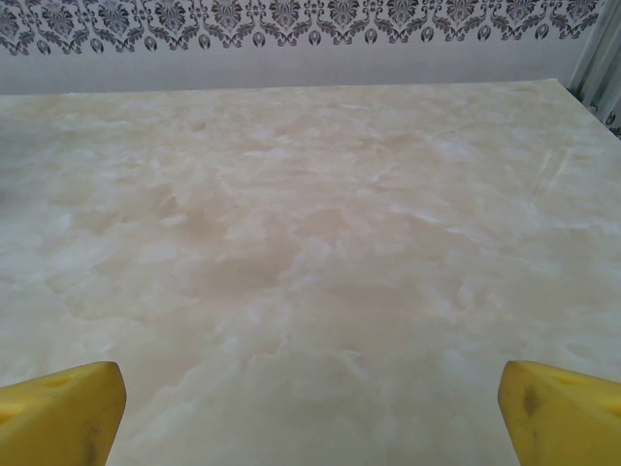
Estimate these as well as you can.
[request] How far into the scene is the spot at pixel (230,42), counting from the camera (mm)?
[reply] 410 mm.
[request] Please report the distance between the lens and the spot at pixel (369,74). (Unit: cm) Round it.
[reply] 43 cm.
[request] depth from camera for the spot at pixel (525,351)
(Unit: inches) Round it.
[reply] 7 in.
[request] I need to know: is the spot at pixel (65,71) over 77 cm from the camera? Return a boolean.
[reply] False
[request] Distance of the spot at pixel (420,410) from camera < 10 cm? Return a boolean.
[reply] False
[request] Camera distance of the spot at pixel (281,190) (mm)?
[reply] 288 mm.
